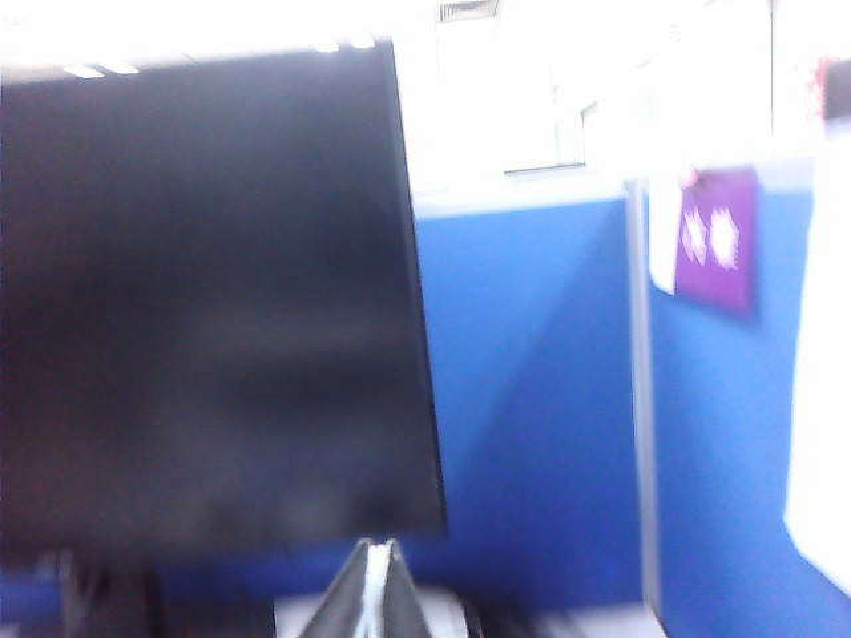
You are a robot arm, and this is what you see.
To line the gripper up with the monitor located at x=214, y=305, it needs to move 15.9 centimetres left.
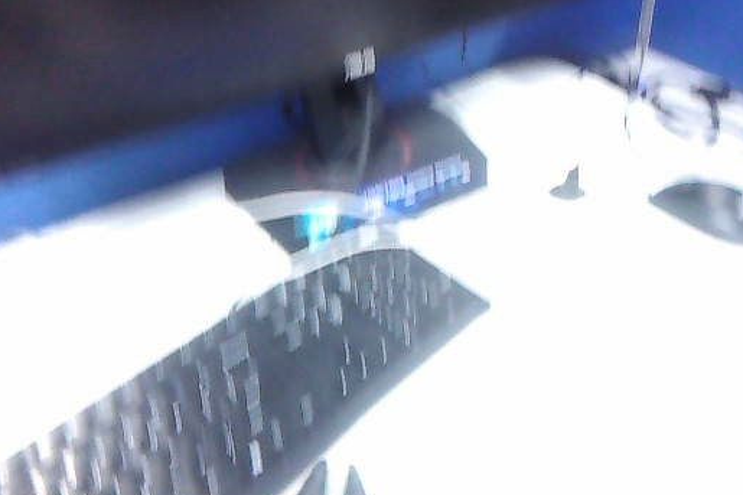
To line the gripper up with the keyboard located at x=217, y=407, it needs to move 11.5 centimetres left.
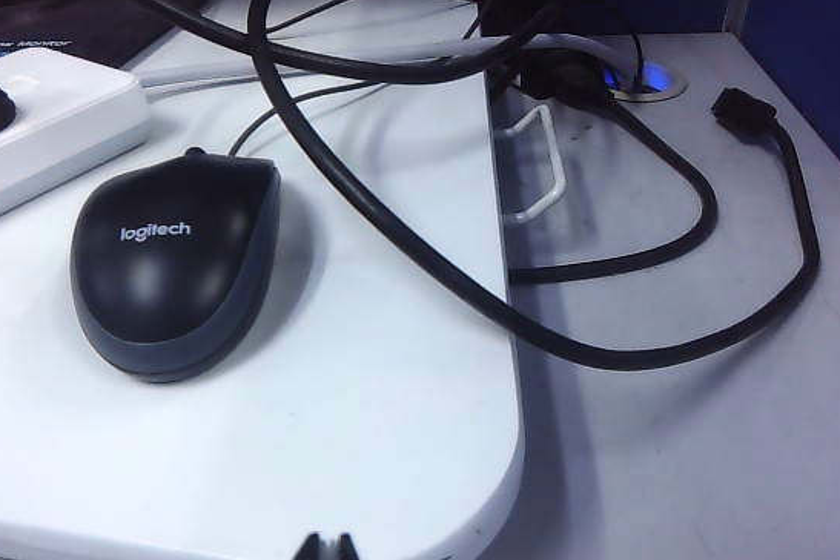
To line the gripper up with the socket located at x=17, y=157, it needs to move 14.5 centimetres left.
